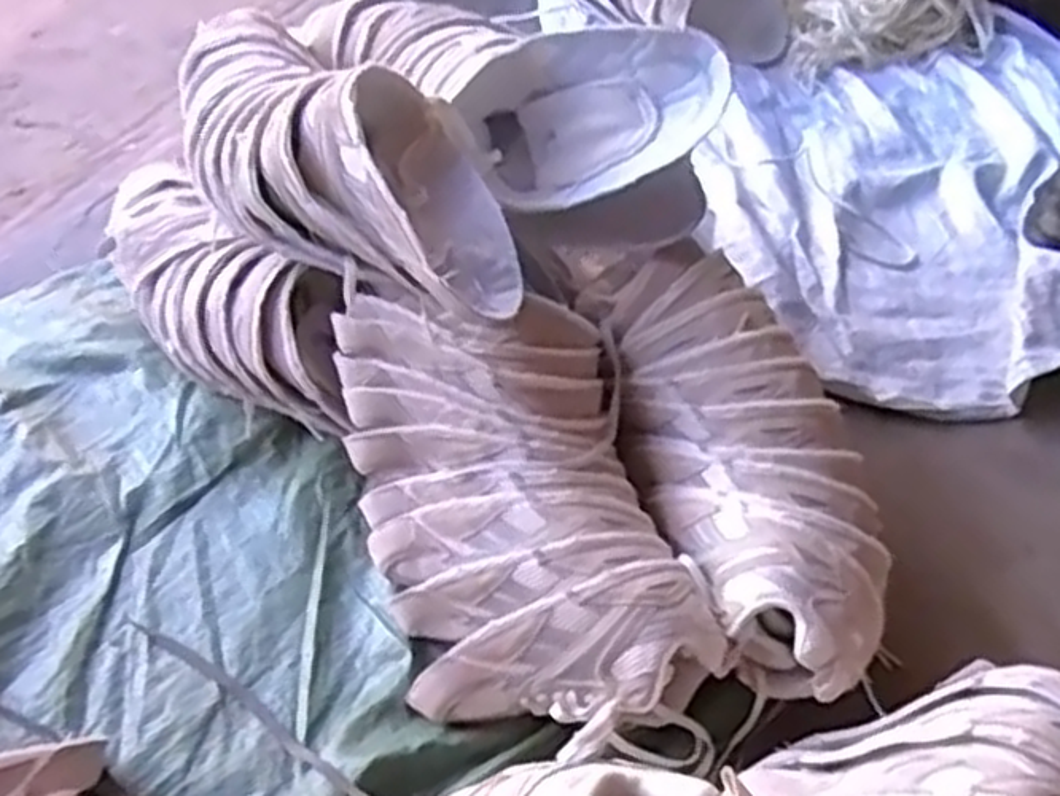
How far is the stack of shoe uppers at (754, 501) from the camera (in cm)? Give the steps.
Edge pixels: (620, 258), (853, 688)
True size ~ 39.3 cm
Apparent size = sqrt((853 - 620)**2 + (688 - 258)**2) = 489 px
Focal length ~ 1060 px
Depth = focal length * true size / apparent size = 1060 * 39.3 / 489 = 85.2 cm
